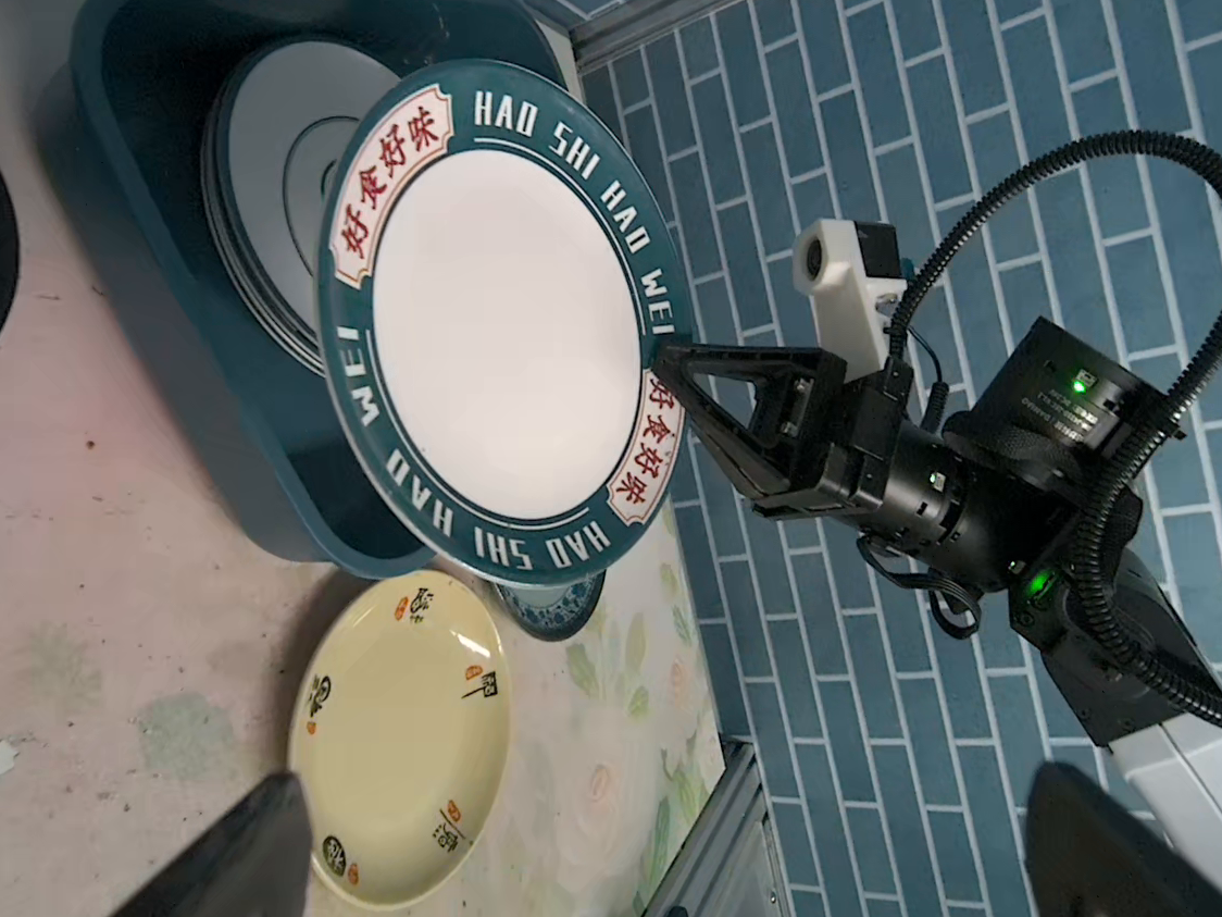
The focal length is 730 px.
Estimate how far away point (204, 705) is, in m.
0.312
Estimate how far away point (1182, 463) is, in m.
0.612
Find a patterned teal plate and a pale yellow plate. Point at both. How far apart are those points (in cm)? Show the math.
Patterned teal plate: at (508, 292), depth ≈ 27.7 cm
Pale yellow plate: at (399, 744), depth ≈ 39.7 cm
Difference in the image plane ≈ 23.1 cm
Depth difference = 39.7 - 27.7 = 12.0 cm
Distance = √(difference in the image plane² + depth difference²) = √(23.1² + 12.0²) = 26.0 cm
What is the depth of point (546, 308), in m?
0.291
